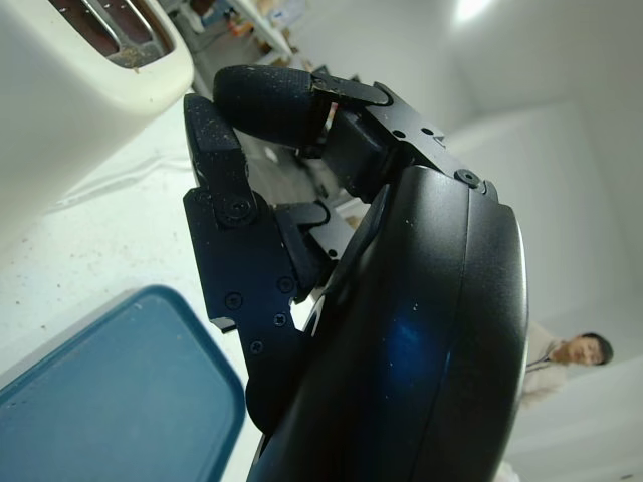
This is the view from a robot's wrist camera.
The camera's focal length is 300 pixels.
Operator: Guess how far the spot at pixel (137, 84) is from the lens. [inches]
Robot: 4.9 inches.
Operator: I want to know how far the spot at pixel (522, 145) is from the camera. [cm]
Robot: 235.1 centimeters.
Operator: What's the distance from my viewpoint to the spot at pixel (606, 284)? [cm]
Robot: 237.5 centimeters.
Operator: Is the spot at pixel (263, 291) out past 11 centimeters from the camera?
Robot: No.
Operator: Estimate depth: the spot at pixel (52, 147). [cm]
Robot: 12.2 centimeters.
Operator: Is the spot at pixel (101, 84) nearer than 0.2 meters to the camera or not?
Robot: Yes.
